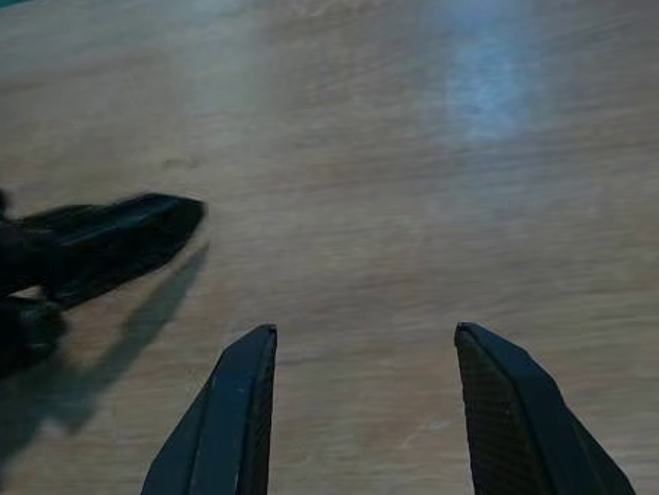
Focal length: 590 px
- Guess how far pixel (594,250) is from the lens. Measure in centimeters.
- 18.0 centimeters
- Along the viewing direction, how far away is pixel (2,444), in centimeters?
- 18.3 centimeters
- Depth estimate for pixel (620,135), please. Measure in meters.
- 0.215 meters
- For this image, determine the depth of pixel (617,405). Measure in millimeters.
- 143 millimeters
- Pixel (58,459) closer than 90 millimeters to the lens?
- No
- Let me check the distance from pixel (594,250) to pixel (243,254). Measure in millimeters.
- 119 millimeters
